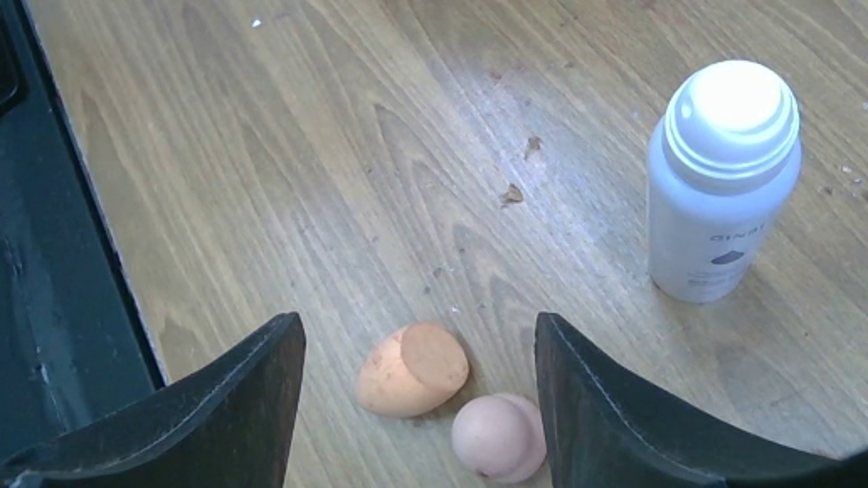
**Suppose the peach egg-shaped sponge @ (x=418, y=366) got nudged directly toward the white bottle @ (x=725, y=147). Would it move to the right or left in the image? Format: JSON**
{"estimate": "right"}

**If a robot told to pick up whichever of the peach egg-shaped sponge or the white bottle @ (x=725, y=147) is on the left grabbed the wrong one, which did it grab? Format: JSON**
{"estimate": "the white bottle"}

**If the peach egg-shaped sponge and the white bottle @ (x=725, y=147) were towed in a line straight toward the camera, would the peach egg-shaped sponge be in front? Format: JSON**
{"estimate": "no"}

